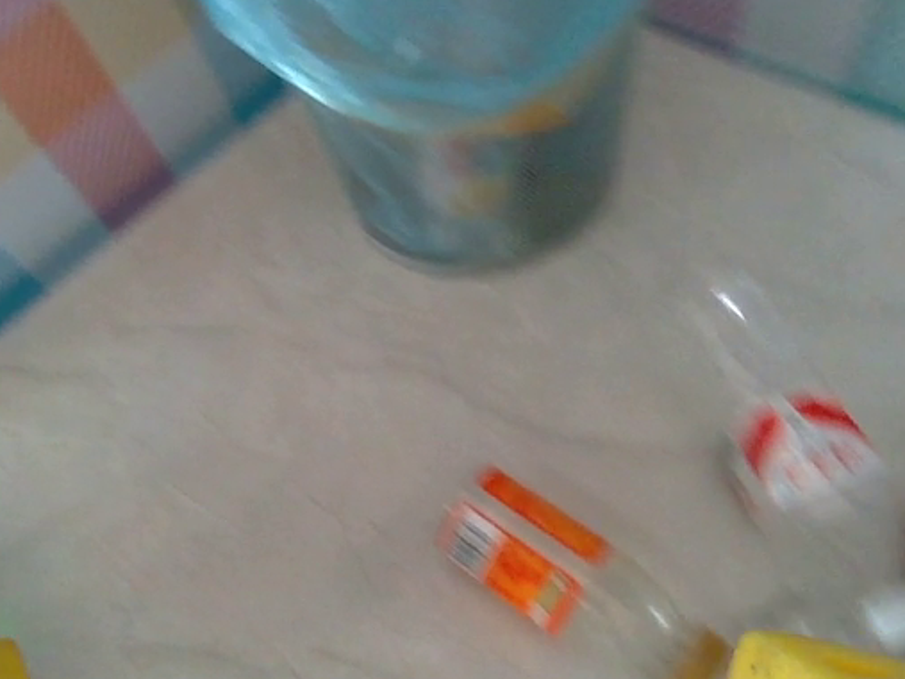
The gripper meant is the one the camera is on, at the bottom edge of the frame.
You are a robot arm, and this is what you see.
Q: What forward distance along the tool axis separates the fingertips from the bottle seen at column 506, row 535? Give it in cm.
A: Roughly 23 cm
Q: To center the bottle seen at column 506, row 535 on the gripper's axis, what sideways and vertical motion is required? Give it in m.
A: 0.07 m right; 0.15 m down
